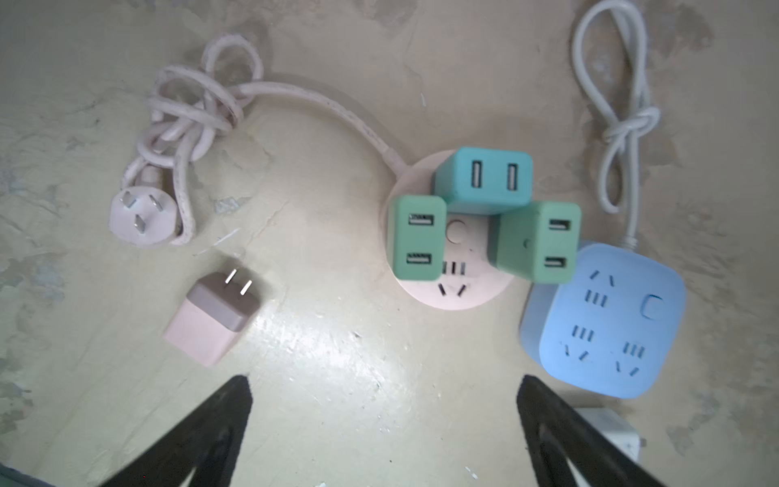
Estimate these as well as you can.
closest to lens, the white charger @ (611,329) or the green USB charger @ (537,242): The green USB charger
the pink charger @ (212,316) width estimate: 41 mm
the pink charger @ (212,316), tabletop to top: 26 mm
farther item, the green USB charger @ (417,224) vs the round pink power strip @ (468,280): The round pink power strip
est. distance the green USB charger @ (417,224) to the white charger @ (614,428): 222 mm
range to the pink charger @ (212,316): 182 mm
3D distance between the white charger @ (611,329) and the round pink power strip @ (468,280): 112 mm
